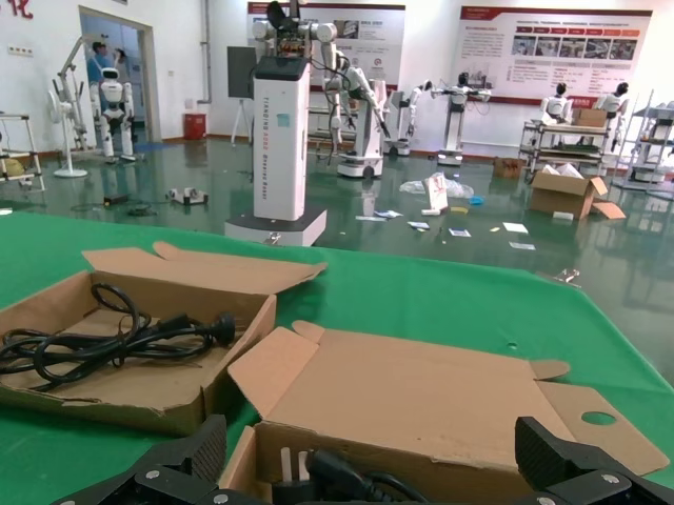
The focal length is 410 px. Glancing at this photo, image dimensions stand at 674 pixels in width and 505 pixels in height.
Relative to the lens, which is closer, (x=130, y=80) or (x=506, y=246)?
(x=506, y=246)

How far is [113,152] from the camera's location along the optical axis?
5540 mm

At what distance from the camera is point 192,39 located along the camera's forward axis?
266.70 inches

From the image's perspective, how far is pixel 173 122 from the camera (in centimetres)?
681.9

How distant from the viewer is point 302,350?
0.416m

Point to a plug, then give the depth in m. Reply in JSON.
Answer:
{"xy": [316, 476], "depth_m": 0.268}

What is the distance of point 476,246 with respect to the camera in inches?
124.58

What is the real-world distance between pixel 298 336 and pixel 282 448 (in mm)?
152

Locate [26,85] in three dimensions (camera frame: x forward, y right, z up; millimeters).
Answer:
(4822, -3694, 2005)

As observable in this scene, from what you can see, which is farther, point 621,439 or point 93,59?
point 93,59

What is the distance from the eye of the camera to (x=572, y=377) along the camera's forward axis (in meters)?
0.454

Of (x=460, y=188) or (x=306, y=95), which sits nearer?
(x=306, y=95)

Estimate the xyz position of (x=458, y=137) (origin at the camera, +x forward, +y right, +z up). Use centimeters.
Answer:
(628.1, 182.1, 180.0)

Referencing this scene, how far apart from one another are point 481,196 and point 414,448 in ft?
16.045

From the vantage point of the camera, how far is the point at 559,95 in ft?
19.630

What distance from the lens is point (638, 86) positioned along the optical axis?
576.9 cm

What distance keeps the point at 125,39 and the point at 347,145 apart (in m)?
3.725

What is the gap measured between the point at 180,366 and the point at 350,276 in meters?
0.319
